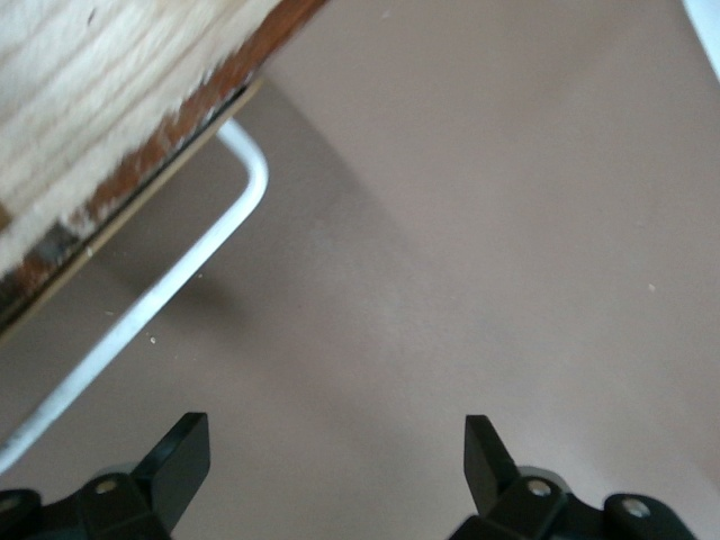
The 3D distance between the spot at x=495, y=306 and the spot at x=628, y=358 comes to 7.8 inches.
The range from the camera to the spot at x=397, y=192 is 13.8 inches.
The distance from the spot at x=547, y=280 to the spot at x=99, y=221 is 14.7 inches.
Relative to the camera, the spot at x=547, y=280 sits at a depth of 16.5 inches.
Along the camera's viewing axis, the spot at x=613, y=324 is 18.2 inches out.
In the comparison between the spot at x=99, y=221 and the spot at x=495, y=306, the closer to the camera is the spot at x=99, y=221.
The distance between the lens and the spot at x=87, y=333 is 11.2 inches.
